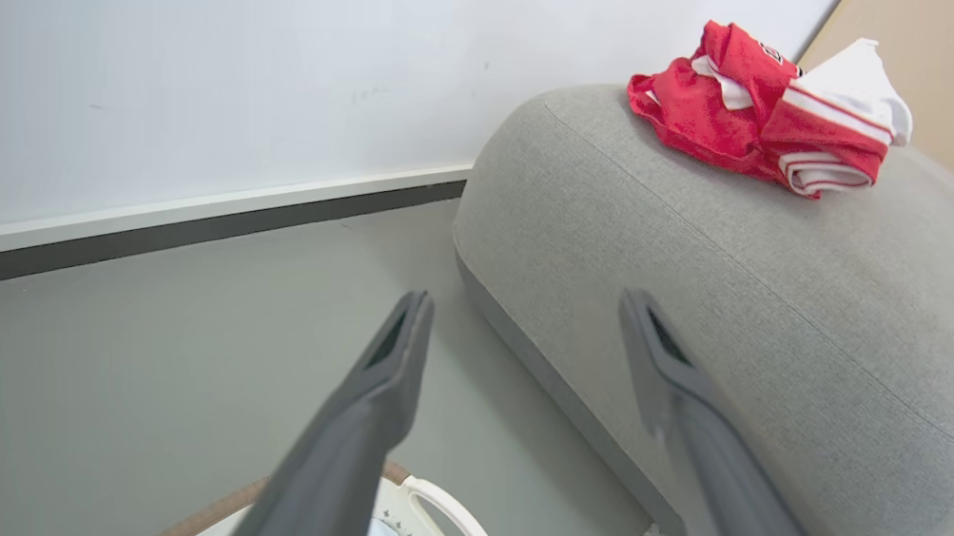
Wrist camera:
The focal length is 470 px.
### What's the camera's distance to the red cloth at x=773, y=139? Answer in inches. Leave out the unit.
16.0

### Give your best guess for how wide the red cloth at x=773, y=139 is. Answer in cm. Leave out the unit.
10.7

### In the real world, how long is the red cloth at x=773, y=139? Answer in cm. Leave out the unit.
21.2

